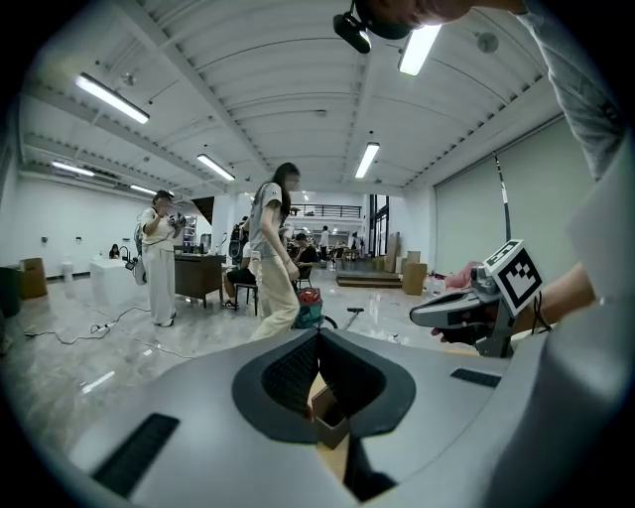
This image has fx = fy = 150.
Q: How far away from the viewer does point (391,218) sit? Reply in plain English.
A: The distance between the lens and point (391,218) is 4.55 m.
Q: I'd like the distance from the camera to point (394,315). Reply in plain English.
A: The z-distance from the camera to point (394,315) is 2.02 m.
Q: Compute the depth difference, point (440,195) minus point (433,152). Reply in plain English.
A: Seen from the camera, point (440,195) lies further off than point (433,152) by about 0.65 m.
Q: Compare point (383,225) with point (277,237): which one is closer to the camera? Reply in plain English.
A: Checking point (383,225) against point (277,237), the one with less depth is point (277,237).
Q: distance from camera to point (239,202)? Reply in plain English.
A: In this image, the depth of point (239,202) is roughly 4.41 m.
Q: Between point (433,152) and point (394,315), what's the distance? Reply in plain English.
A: The 3D distance between point (433,152) and point (394,315) comes to 3.09 m.
